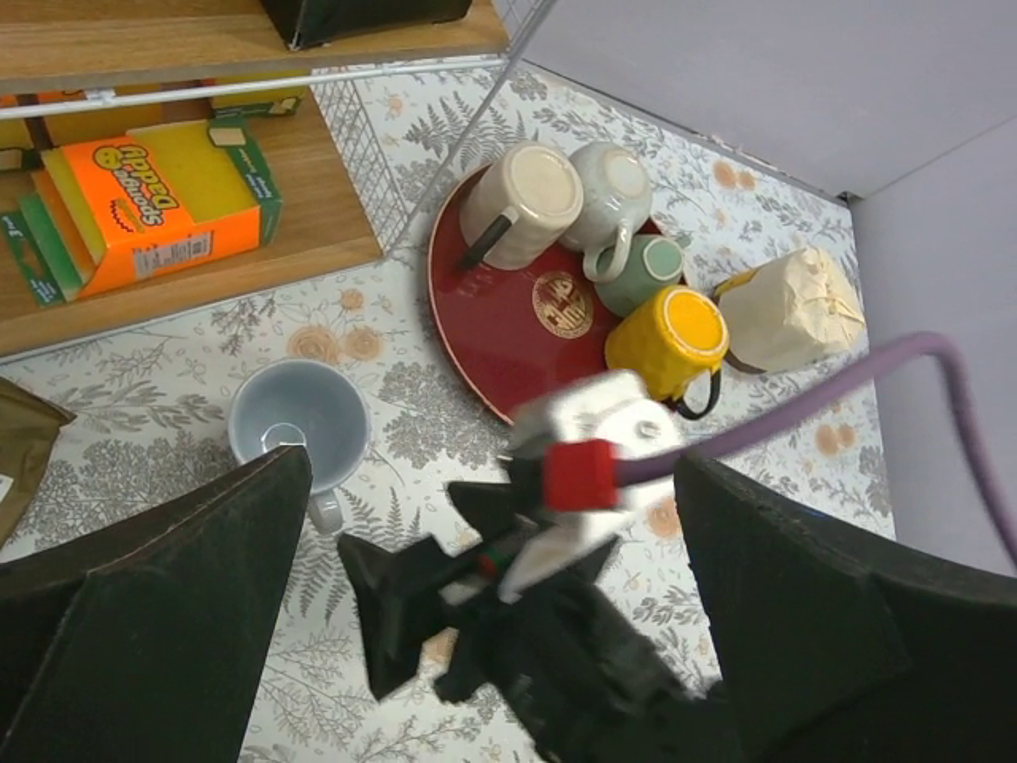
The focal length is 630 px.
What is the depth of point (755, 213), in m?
0.80
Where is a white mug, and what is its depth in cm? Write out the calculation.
Position in the image: (615, 182)
Edges: (599, 282), (615, 145)
Apparent span = sqrt((615 - 599)^2 + (282 - 145)^2) = 138 px
True span: about 12.7 cm
Depth = focal length * true span / apparent span = 630 * 12.7 / 138 = 58.0 cm
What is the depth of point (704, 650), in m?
0.60
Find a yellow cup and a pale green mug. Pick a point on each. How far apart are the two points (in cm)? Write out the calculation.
Yellow cup: pixel (672, 340), depth: about 54.4 cm
Pale green mug: pixel (655, 261), depth: about 59.5 cm
Difference in the image plane: about 8.0 cm
Depth difference = 59.5 - 54.4 = 5.1 cm
Straight-line distance = sqrt(difference in the image plane^2 + depth difference^2) = sqrt(8.0^2 + 5.1^2) = 9.5 cm
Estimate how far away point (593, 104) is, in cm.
71.7
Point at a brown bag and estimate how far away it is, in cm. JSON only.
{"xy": [29, 420], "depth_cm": 36.7}
